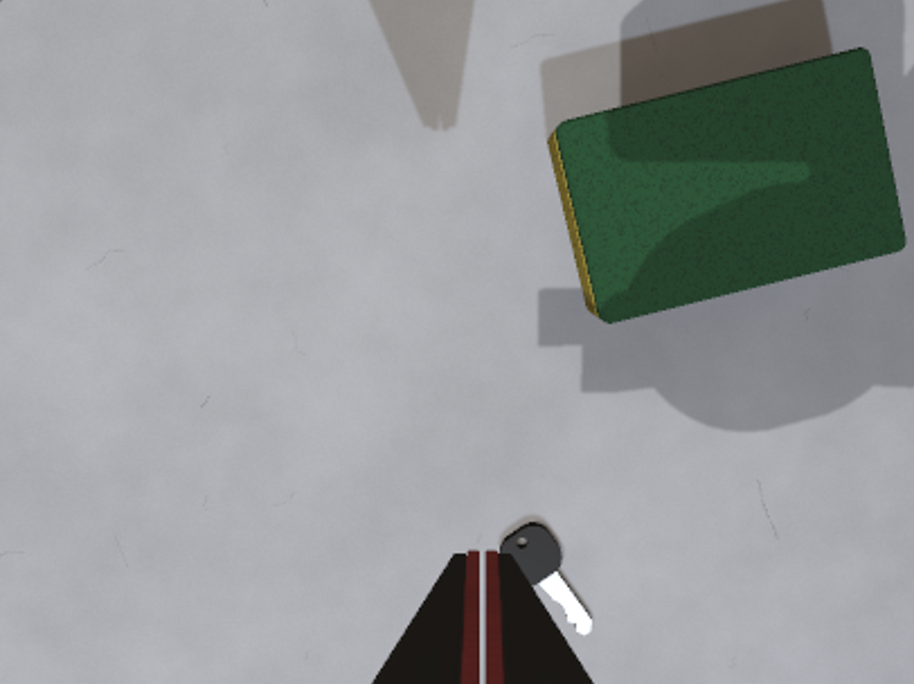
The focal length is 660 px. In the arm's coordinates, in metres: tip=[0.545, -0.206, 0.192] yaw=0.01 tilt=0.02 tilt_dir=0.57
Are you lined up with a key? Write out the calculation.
Key: pixel (545, 568)
Going straight down, the gripper lands at: (477, 413)
Offset right in the image ≈ 0.024 m
Offset up in the image ≈ -0.055 m
Image right, in the arm's axes = (cos(yaw), sin(yaw)) = (cos(0.01), sin(0.01)) = (1.000, 0.010)
Image up, in the arm's axes = (-sin(yaw), cos(yaw)) = (-0.010, 1.000)
Move = offset right * image right + offset up * image up = 0.024 * (1.000, 0.010) + (-0.055) * (-0.010, 1.000) = (0.025, -0.055) m
Target = tip + move = (0.545, -0.206) + (0.025, -0.055) = (0.570, -0.261) m
Length of the move = sqrt(0.025^2 + (-0.055)^2) = 0.060 m
Lined up (within 0.02 m)? 0.060 >= 0.02, so no
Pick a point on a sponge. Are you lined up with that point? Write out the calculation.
Sponge: pixel (728, 185)
Going straight down, the gripper lands at: (477, 413)
Offset right in the image ≈ 0.076 m
Offset up in the image ≈ 0.077 m
Image right, in the arm's axes = (cos(yaw), sin(yaw)) = (cos(0.01), sin(0.01)) = (1.000, 0.010)
Image up, in the arm's axes = (-sin(yaw), cos(yaw)) = (-0.010, 1.000)
Move = offset right * image right + offset up * image up = 0.076 * (1.000, 0.010) + 0.077 * (-0.010, 1.000) = (0.075, 0.078) m
Target = tip + move = (0.545, -0.206) + (0.075, 0.078) = (0.620, -0.128) m
Length of the move = sqrt(0.075^2 + 0.078^2) = 0.108 m
Lined up (within 0.02 m)? 0.108 >= 0.02, so no
